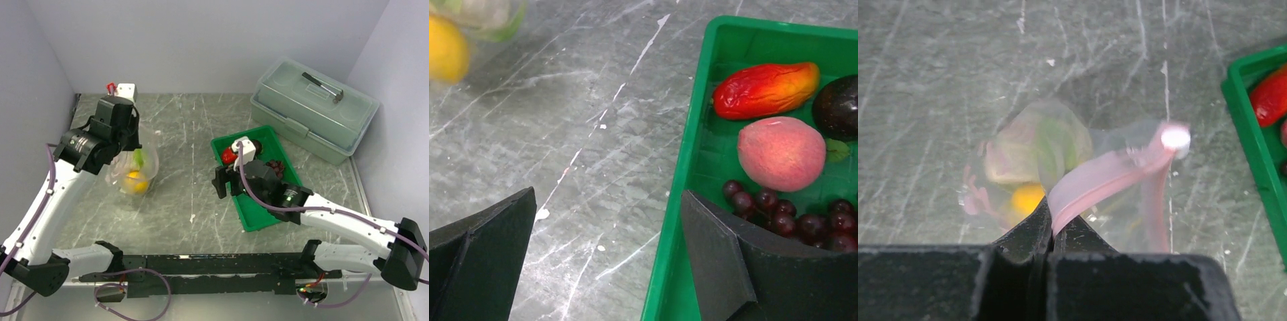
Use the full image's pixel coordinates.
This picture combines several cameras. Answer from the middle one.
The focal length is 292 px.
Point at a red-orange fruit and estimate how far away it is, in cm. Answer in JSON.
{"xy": [765, 88], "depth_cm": 28.6}
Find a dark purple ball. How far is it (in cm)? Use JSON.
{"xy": [853, 107], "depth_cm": 26.1}
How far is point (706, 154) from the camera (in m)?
0.33
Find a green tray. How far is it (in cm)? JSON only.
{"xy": [695, 134], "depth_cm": 27.5}
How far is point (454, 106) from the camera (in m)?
0.40
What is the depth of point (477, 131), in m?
0.38
